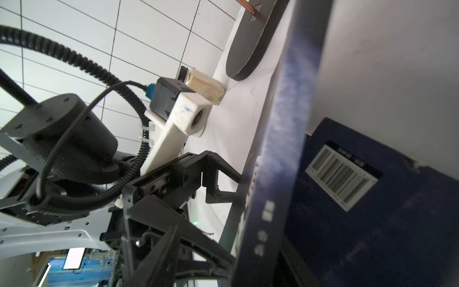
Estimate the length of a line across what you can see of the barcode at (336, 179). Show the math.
Real size ≈ 2.4 cm
Opposite edges: (326, 191), (351, 162)
Size in the image = √((351 - 326)² + (191 - 162)²) = 38 px
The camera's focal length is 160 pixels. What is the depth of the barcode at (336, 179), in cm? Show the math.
Depth = focal length × real size / size in the image = 160 × 2.4 / 38 = 10.1 cm
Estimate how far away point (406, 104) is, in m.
0.104
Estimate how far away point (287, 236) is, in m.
0.130
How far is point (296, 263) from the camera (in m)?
0.065
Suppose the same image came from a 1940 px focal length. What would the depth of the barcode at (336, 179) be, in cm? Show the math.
Depth = focal length × real size / size in the image = 1940 × 2.4 / 38 = 122.5 cm
